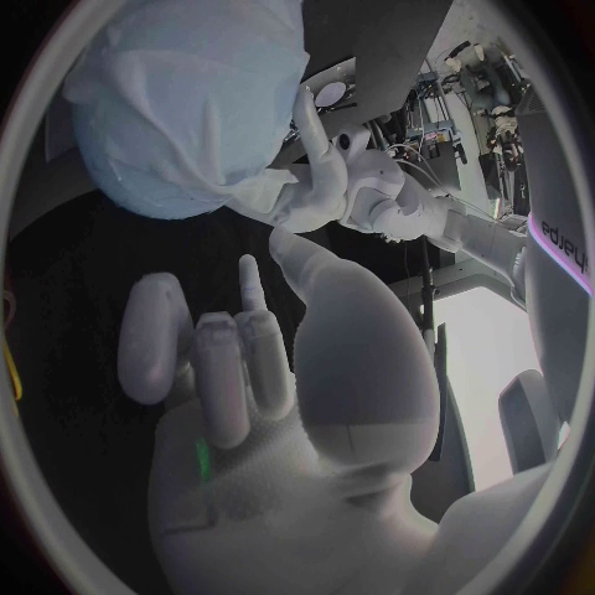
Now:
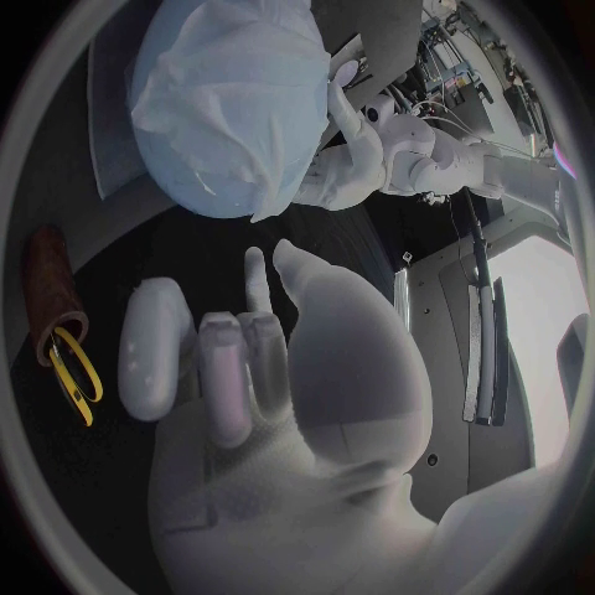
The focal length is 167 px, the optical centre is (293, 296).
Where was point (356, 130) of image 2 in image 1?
[321, 152]
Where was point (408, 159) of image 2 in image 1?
[372, 196]
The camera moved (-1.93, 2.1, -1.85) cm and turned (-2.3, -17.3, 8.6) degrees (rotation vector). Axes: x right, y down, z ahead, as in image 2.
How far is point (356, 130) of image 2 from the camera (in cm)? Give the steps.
In image 1: (321, 152)
Lens distortion: too large to triangulate
Depth ≈ 14.9 cm
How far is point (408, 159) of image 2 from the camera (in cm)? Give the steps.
In image 1: (372, 196)
Lens distortion: too large to triangulate
Depth ≈ 18.4 cm
